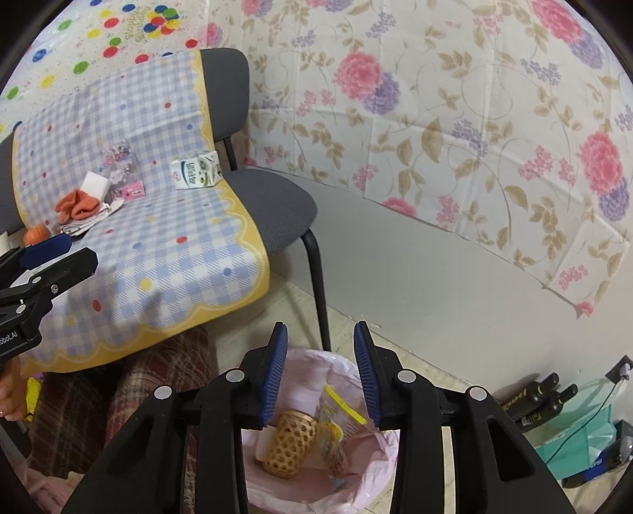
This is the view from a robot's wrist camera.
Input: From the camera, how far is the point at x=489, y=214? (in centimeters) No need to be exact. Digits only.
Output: 36
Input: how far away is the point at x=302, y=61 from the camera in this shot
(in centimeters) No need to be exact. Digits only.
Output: 42
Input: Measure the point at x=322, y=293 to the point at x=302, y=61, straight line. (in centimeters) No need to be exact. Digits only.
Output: 53
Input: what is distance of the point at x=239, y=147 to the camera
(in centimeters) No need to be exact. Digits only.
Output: 71
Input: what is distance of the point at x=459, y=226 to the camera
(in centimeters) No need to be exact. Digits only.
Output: 41
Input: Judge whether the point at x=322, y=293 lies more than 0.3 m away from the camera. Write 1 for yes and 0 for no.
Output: 1
